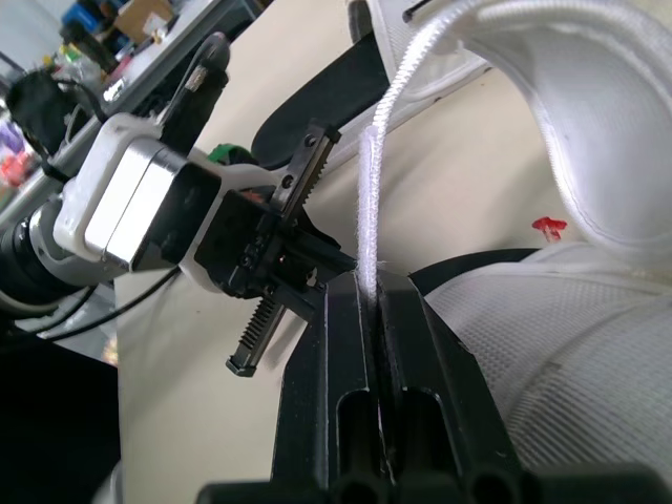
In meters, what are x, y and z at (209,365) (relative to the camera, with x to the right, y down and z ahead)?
(-0.080, 0.069, 0.250)

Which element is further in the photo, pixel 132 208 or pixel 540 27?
pixel 132 208

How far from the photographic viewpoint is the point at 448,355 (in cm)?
7.1

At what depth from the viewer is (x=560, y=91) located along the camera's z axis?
99 mm

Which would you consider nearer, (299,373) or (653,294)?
(299,373)

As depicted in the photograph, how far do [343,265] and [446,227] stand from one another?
0.226 ft

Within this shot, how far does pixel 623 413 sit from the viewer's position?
0.076 metres

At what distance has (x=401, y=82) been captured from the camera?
8.7 cm

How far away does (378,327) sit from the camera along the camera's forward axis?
3.28 inches

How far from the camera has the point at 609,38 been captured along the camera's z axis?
7.8 cm

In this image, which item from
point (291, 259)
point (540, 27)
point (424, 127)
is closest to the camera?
point (540, 27)

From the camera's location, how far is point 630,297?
91 millimetres

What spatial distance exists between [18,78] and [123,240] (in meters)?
1.318

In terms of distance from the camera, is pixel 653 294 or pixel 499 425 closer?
pixel 499 425

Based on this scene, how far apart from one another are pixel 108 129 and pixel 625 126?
0.461 feet

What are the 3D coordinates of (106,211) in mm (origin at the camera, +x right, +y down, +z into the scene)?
(-72, -13, 126)

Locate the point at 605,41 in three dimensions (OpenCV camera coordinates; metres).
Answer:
(0.052, -0.042, 0.079)

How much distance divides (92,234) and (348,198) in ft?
0.526

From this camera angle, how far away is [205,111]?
144 mm

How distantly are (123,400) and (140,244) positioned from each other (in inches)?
8.09

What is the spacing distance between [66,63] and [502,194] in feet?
4.615

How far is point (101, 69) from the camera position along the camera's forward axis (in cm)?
119.0

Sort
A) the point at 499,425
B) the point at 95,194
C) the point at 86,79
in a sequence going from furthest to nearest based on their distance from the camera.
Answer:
1. the point at 86,79
2. the point at 95,194
3. the point at 499,425
